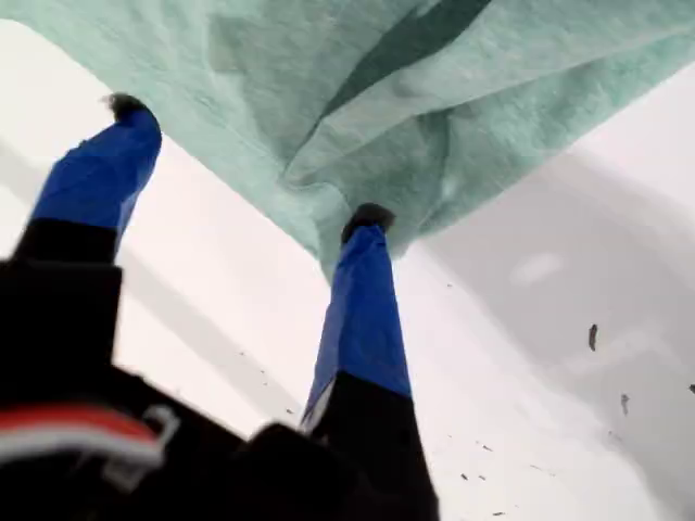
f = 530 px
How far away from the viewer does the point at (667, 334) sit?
About 6.4 inches
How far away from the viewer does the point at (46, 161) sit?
About 10.8 inches
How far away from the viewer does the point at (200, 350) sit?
About 11.9 inches
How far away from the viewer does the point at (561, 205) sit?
About 6.0 inches
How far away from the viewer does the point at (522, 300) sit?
About 6.9 inches
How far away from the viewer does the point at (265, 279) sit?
About 9.4 inches
